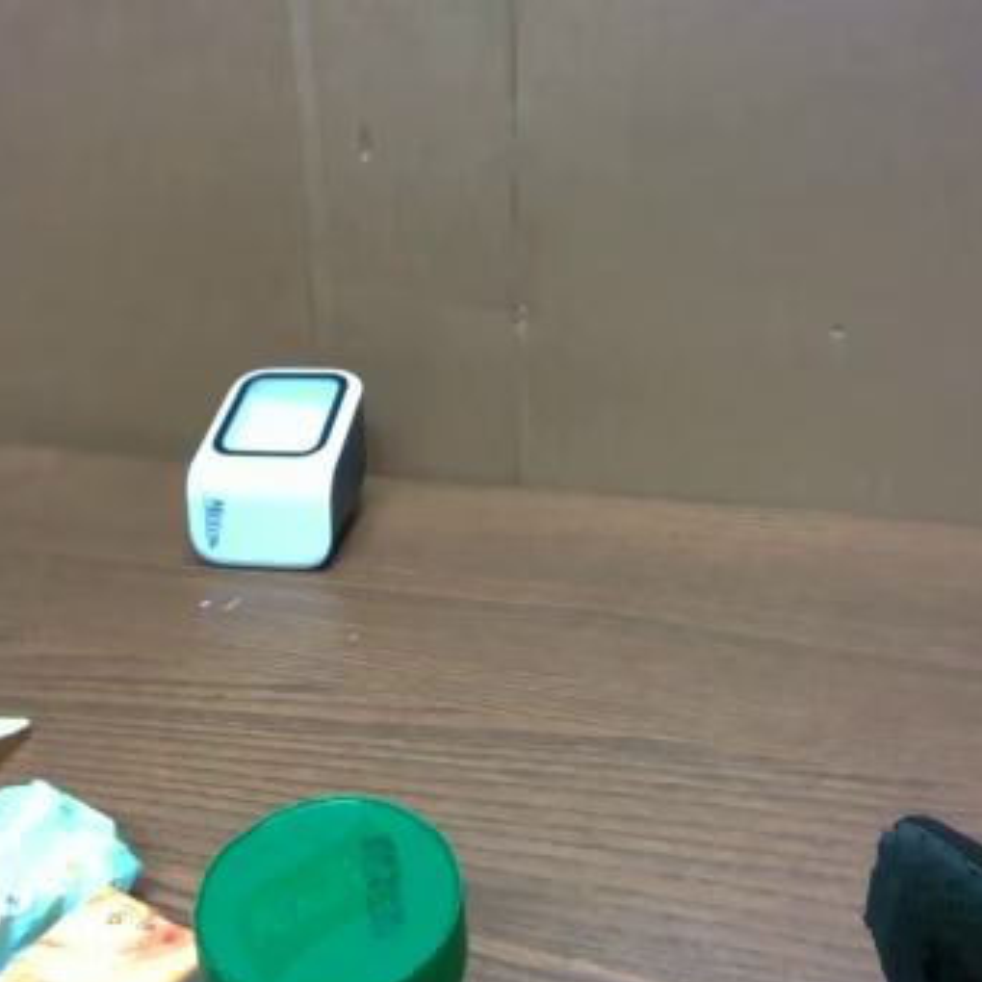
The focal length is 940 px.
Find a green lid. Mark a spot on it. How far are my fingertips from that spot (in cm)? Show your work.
Where the fingertips would meet: pixel (425, 860), depth: about 9.5 cm
Green lid: pixel (330, 922), depth: about 22.1 cm
Forward = object depth - fingertip depth = 22.1 - 9.5 = 12.6 cm
Right of the fingertips: about -2.3 cm
Down from the fingertips: about 6.1 cm
Straight-line distance = sqrt(forward^2 + right^2 + down^2) = sqrt(12.6^2 + (-2.3)^2 + 6.1^2) = 14.2 cm
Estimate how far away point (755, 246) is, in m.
0.547
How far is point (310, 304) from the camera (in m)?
0.664
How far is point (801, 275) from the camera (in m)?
0.545
